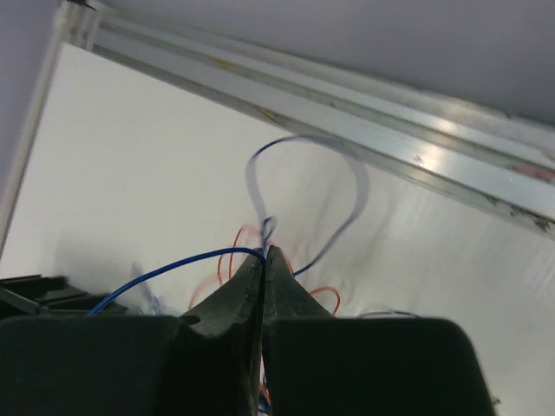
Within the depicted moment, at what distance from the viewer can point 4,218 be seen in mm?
510

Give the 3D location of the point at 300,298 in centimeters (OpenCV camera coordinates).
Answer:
(0.5, 2.3, 8.8)

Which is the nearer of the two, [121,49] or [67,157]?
[121,49]

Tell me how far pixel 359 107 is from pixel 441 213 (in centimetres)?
9.8

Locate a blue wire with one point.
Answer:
(173,265)

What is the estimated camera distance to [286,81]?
0.287 meters

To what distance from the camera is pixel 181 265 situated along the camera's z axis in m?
0.330

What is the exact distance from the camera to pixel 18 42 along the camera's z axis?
44.0cm

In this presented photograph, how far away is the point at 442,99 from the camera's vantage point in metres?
0.235

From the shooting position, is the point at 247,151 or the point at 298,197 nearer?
the point at 298,197

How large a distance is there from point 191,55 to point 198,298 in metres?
0.239

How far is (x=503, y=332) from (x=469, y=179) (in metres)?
0.096

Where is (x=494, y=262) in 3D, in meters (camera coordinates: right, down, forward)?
(0.133, 0.032, 0.210)

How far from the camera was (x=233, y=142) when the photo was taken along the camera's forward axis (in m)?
0.305

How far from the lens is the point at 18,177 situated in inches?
19.42

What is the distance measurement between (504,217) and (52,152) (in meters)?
0.502

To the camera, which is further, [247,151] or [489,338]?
[247,151]

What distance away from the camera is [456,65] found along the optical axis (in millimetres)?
221
